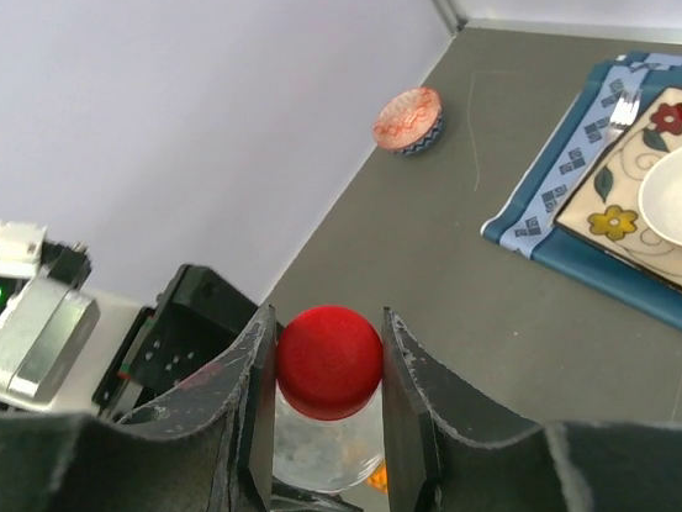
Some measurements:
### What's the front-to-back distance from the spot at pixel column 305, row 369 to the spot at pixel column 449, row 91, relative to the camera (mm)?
About 671mm.

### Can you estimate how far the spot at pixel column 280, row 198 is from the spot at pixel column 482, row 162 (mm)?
About 346mm.

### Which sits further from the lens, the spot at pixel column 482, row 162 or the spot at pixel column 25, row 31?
The spot at pixel column 482, row 162.

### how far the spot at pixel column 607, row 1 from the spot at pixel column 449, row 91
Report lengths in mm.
About 251mm.

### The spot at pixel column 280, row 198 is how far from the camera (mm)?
About 844mm.

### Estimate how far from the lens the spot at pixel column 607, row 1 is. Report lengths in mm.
About 652mm.

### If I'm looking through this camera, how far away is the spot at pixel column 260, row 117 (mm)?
About 766mm.

